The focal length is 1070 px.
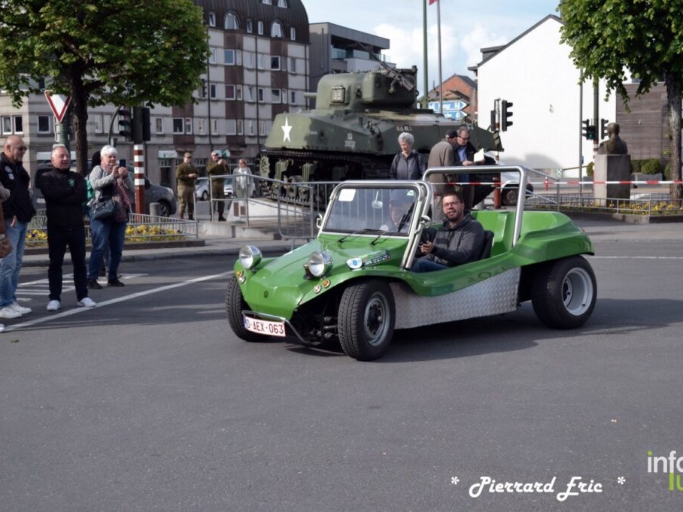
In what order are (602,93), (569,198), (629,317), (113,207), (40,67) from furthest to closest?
(602,93) > (569,198) > (40,67) > (113,207) > (629,317)

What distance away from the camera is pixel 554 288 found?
9.26 metres

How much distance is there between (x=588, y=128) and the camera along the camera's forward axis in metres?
42.4

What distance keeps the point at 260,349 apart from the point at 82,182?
4.07 m

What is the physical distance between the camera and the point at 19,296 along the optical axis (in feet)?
43.0

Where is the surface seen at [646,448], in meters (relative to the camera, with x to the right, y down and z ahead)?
(1.60, 1.01, 5.59)

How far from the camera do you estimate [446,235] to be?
9.30 meters

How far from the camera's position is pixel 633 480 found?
5.07 m

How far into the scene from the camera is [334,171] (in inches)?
1064

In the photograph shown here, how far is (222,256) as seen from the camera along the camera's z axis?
18.7 meters

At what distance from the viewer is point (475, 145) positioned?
2719 centimetres

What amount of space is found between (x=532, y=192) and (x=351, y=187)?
10.9 ft

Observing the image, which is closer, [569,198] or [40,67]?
[40,67]

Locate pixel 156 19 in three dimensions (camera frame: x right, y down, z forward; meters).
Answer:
(-3.59, -4.59, 20.71)

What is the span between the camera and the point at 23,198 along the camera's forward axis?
1114 cm

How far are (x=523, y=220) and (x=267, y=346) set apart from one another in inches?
104

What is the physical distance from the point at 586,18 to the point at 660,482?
24110 mm

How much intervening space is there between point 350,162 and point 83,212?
14.6 metres

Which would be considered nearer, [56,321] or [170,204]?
[56,321]

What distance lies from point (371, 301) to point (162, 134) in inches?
2870

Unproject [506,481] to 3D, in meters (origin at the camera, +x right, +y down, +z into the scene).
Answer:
(0.79, 1.08, 5.10)

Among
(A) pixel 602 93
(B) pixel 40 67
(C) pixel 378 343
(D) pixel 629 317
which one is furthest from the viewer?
(A) pixel 602 93

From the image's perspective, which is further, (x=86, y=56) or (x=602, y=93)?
(x=602, y=93)
